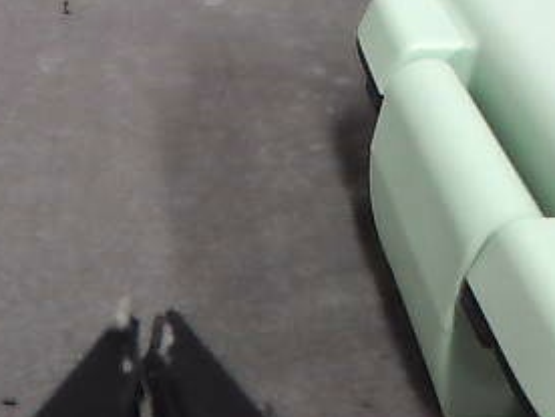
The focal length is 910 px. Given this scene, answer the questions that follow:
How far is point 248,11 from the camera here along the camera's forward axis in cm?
45.5

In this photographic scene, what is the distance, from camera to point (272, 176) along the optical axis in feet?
1.143

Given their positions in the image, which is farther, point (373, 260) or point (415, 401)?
point (373, 260)

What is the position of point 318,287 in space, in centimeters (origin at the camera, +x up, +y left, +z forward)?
(-2.5, -1.3, 30.5)

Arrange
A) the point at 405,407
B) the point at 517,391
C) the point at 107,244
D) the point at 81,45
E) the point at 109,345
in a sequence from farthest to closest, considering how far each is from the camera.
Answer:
1. the point at 81,45
2. the point at 107,244
3. the point at 405,407
4. the point at 517,391
5. the point at 109,345

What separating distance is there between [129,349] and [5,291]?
0.189 metres

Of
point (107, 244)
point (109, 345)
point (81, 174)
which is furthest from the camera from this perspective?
point (81, 174)

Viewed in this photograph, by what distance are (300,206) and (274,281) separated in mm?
41

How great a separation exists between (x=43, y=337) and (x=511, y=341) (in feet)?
0.450

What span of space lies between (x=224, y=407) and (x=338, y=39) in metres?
0.361

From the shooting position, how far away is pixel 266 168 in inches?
13.83

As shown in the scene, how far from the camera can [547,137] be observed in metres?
0.238

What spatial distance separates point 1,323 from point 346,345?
0.345 ft

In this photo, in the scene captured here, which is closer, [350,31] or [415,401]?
[415,401]

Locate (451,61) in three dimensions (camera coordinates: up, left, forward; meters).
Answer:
(0.044, -0.051, 0.279)

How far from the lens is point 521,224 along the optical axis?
21.5cm

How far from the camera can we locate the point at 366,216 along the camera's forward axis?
0.336m

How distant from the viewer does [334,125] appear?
0.380 meters

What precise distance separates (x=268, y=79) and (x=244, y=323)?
0.147 metres

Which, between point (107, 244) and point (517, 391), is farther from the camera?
point (107, 244)

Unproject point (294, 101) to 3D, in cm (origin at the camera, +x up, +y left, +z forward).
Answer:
(4.5, -0.7, 39.1)

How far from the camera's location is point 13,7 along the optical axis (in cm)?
43.3

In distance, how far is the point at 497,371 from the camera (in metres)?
0.252
